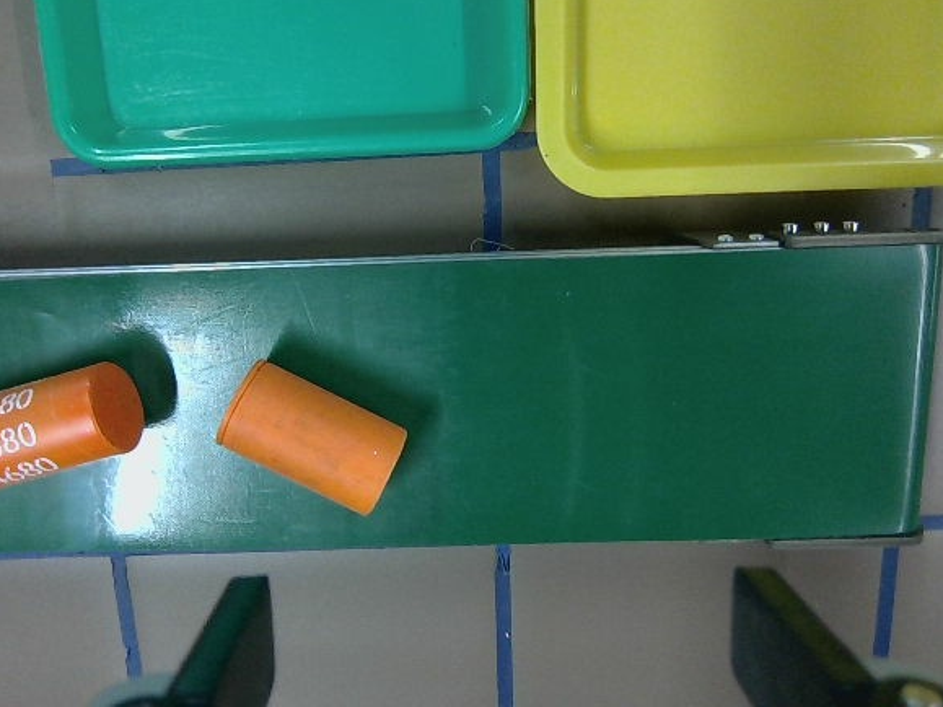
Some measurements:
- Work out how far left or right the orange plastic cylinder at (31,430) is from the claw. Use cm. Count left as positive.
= 20.7
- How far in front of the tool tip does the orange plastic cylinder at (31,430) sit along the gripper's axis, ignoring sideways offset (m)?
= 0.197
